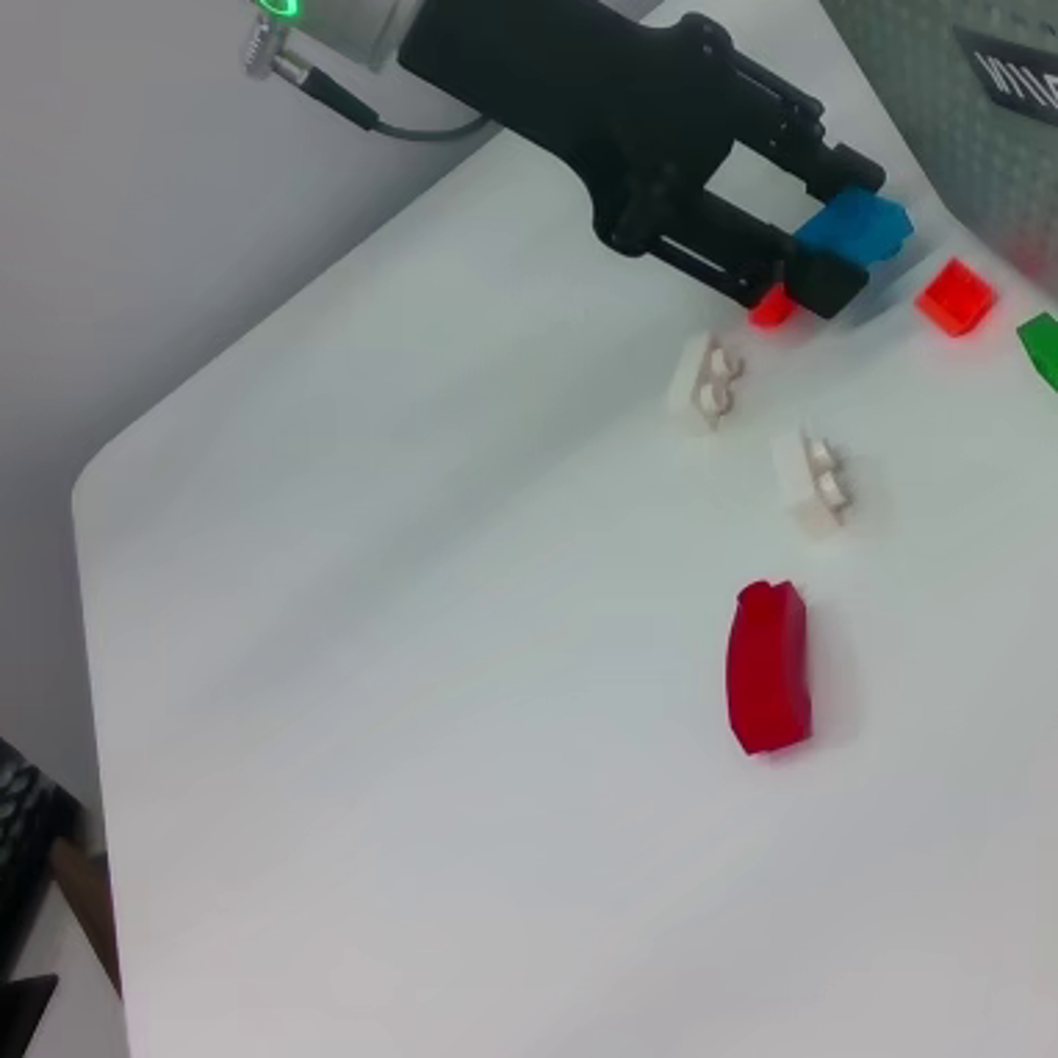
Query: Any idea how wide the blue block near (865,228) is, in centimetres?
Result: 3 cm wide.
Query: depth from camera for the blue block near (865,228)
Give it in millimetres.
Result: About 506 mm.
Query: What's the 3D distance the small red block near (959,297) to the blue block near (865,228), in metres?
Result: I get 0.04 m.
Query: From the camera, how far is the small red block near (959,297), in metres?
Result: The depth is 0.48 m.
